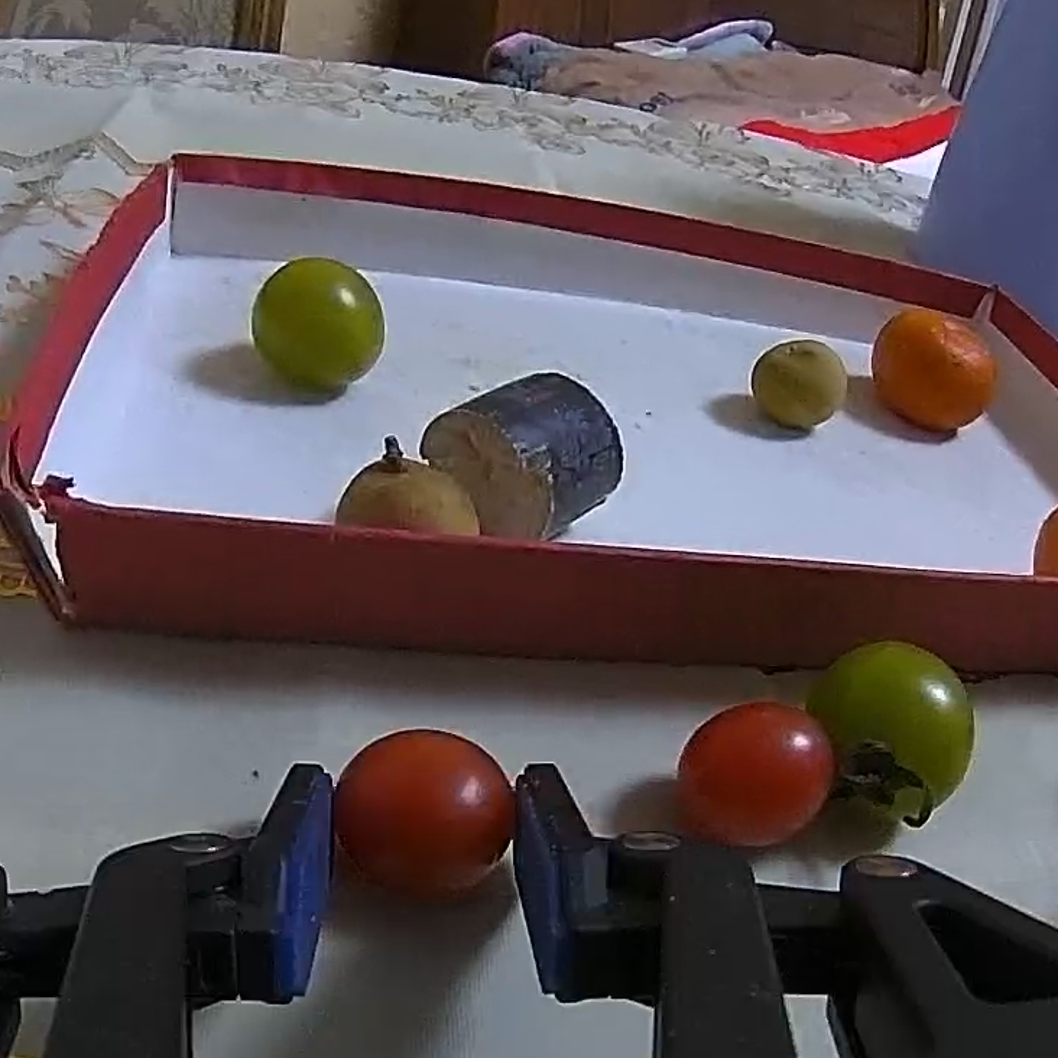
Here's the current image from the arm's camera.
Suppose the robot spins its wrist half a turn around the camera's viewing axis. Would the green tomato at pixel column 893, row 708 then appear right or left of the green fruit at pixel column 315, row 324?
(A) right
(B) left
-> B
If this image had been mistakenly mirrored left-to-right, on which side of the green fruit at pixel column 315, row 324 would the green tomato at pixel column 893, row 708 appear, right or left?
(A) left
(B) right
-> A
